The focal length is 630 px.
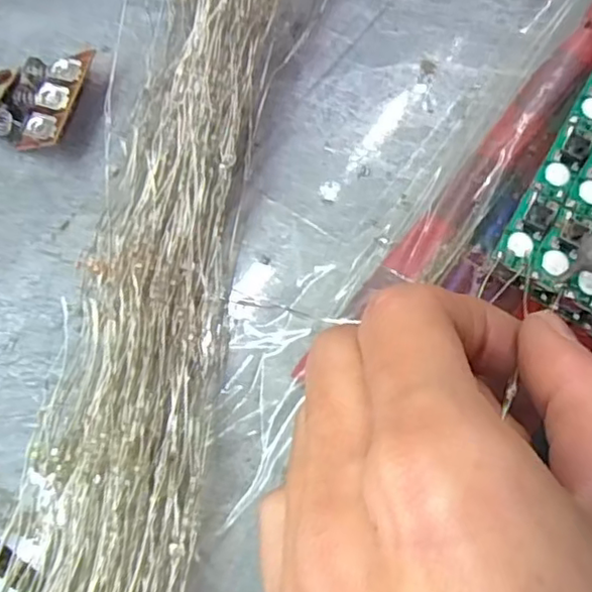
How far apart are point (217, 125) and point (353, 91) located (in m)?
0.05

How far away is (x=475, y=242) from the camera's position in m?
0.18

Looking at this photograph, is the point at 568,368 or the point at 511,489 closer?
the point at 511,489

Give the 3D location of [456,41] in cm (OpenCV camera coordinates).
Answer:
(5.4, -8.4, 20.8)

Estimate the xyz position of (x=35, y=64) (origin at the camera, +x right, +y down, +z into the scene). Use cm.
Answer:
(-7.8, -7.0, 20.5)

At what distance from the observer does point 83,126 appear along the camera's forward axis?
0.21 m

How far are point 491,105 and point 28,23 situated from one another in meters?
0.15

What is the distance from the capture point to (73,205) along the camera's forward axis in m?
0.20

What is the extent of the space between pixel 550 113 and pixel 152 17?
0.13m

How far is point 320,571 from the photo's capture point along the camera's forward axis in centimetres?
9.2

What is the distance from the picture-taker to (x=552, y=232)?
15.1cm

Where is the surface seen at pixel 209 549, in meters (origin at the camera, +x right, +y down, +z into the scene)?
(-0.022, 0.066, 0.166)

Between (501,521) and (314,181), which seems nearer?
(501,521)

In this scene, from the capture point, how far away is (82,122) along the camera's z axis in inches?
8.14

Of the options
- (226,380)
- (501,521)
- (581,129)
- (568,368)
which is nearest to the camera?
(501,521)

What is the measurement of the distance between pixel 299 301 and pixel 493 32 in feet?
0.37

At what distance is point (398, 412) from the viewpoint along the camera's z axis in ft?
0.30

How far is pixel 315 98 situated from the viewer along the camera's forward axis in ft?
0.67

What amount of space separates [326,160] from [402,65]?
0.04 metres

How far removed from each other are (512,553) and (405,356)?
3.6 cm

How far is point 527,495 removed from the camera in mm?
80

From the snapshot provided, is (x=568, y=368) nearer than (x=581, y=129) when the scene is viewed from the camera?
Yes

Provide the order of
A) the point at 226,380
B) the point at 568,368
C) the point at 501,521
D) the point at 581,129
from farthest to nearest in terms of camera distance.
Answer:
the point at 226,380 > the point at 581,129 > the point at 568,368 > the point at 501,521
